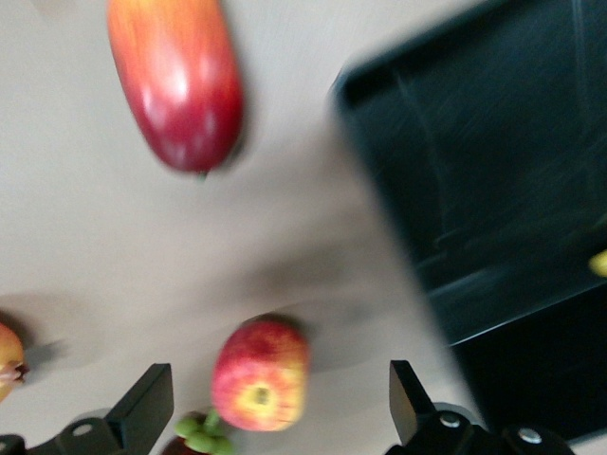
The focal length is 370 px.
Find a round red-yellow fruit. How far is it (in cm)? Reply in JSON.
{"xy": [260, 373], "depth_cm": 24.4}
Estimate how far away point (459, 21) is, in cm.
22.6
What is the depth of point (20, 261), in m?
0.274
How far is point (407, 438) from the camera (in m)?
0.118
